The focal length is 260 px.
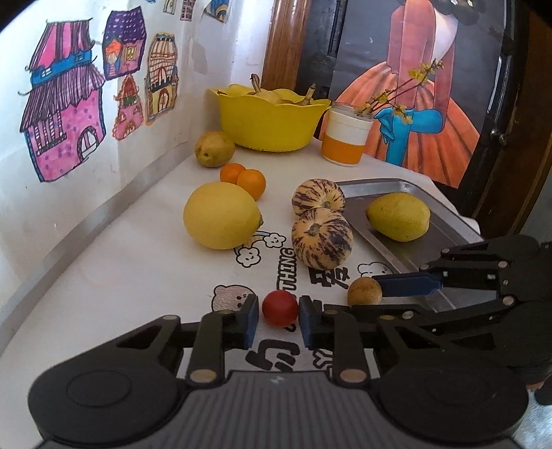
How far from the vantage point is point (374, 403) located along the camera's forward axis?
0.154ft

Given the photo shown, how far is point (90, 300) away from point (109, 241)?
0.204ft

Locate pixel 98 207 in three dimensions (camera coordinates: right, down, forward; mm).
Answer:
(-149, -27, 173)

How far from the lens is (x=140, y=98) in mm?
188

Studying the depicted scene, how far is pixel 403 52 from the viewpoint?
0.546 m

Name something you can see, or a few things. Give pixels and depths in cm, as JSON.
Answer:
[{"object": "yellow bowl", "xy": [273, 121], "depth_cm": 35.2}, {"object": "large lemon", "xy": [221, 216], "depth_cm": 18.4}, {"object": "small red tomato", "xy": [279, 307], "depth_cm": 15.0}, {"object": "orange-and-white cup", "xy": [347, 138], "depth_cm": 40.2}, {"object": "pear", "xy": [214, 149], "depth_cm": 31.2}]

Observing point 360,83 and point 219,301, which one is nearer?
point 219,301

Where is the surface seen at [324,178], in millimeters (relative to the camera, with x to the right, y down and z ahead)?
(71, -93, 375)

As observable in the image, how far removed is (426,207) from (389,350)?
222 millimetres

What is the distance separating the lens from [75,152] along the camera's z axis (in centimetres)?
13.1

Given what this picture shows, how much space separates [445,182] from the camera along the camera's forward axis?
2.613ft

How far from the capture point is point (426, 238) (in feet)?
0.924

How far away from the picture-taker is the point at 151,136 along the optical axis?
9.19 inches

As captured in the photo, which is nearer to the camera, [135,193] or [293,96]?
[135,193]

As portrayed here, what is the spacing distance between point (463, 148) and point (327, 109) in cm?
67.1

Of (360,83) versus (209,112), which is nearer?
(209,112)

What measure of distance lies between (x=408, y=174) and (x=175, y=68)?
1.573 ft

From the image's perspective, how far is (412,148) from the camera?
0.735 m
